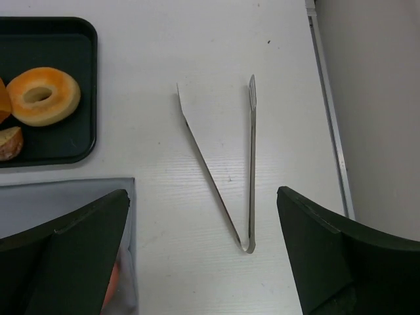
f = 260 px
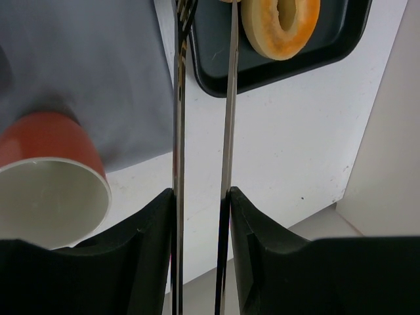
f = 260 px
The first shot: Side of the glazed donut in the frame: left.
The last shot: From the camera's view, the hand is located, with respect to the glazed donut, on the left.
